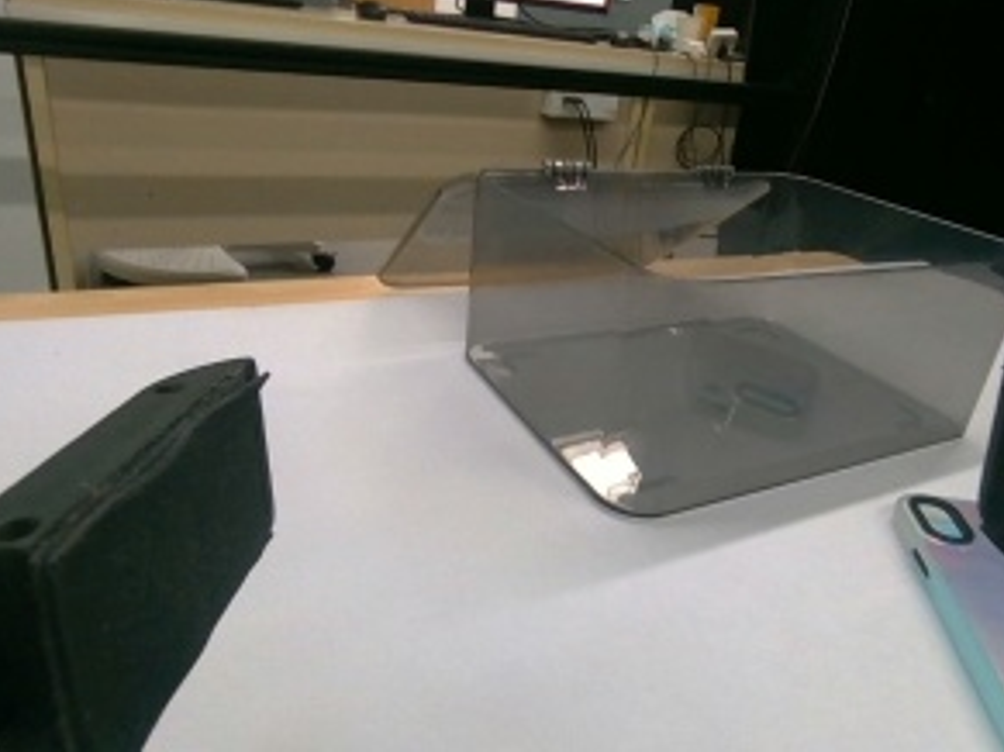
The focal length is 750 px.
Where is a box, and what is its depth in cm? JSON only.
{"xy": [740, 325], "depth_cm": 26.7}
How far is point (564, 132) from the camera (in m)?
1.623
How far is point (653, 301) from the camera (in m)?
0.251
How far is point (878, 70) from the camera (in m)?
1.470
